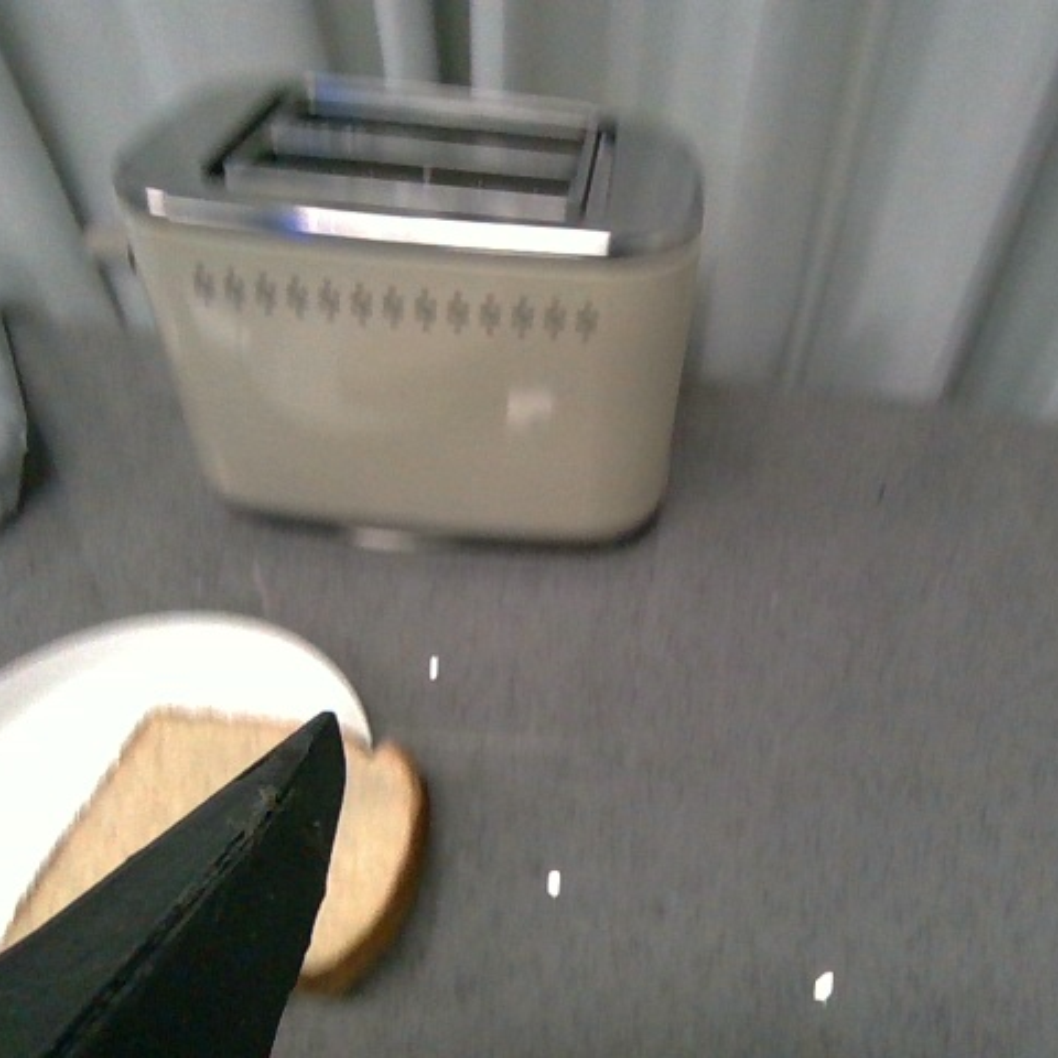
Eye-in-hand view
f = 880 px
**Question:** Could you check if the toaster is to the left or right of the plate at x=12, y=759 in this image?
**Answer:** right

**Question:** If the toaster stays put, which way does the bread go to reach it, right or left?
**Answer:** right

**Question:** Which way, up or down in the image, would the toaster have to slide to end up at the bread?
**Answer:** down

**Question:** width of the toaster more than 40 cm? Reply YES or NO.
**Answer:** NO

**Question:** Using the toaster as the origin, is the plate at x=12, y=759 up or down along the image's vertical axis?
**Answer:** down

